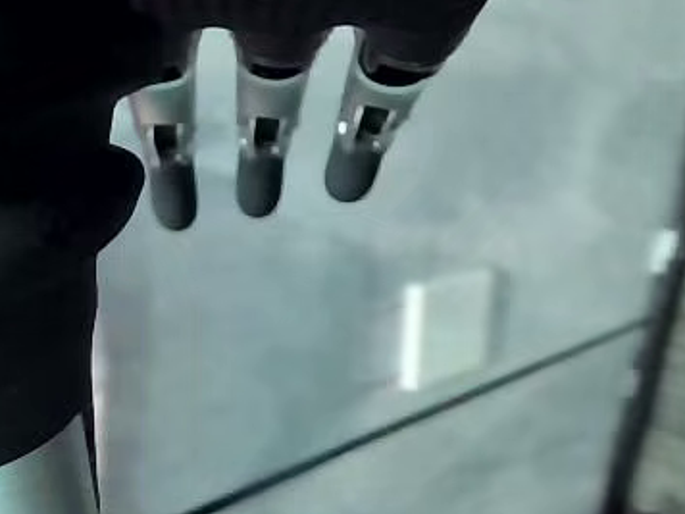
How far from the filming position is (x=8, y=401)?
0.197 ft

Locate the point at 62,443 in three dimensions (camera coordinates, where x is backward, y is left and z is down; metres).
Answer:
(-0.069, 0.036, 0.024)

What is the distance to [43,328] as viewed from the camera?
0.061 meters

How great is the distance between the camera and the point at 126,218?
6.5 centimetres

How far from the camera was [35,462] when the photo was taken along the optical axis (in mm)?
66

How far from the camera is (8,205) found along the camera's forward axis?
0.051 m

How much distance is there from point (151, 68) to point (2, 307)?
2.9 centimetres

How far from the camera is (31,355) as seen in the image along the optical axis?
6.1 centimetres

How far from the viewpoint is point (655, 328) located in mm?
715

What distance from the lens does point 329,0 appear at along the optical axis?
0.241ft

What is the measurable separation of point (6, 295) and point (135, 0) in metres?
0.030

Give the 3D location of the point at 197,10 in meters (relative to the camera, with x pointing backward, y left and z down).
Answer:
(-0.063, 0.016, -0.027)

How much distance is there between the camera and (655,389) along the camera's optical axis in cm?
75.5

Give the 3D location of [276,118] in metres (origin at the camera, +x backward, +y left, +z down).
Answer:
(-0.146, 0.017, -0.034)
